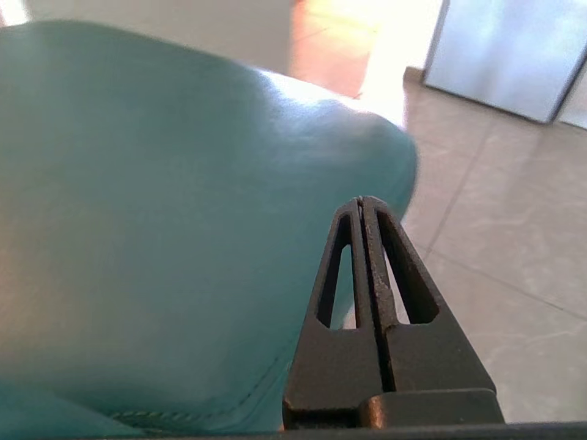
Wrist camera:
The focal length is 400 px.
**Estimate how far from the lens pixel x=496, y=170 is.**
approximately 144 cm

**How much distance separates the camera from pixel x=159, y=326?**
approximately 17 cm

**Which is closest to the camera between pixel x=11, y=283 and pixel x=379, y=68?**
pixel x=11, y=283

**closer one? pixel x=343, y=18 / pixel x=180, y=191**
pixel x=180, y=191

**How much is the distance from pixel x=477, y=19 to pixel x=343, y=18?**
approximately 121 cm

